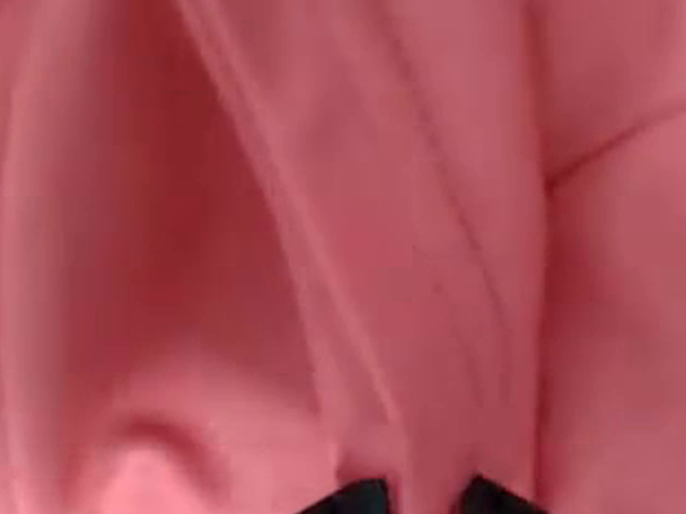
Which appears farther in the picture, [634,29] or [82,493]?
[82,493]

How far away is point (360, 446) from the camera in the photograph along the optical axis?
0.126 m

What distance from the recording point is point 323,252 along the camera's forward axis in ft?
0.383

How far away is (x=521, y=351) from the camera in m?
0.122

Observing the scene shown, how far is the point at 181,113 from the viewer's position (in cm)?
12.1

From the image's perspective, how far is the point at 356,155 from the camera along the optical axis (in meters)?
0.115

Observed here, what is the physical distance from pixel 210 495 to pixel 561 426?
47 mm

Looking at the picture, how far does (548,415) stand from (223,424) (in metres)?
0.043

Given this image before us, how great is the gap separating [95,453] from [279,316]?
3.0 centimetres

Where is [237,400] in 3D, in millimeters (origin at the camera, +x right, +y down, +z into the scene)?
(-14, 19, 131)

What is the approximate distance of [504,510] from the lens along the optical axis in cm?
11.6

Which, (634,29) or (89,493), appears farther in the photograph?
(89,493)

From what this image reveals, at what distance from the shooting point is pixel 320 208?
116mm

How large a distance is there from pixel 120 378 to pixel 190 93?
3.7 centimetres

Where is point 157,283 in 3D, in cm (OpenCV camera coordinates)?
(-2.3, 0.3, 12.7)

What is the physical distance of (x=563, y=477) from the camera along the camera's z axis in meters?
0.128

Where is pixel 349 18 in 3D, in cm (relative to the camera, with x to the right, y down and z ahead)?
(0.1, -2.6, 11.2)

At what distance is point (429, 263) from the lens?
118 mm

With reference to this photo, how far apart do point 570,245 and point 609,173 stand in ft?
0.033
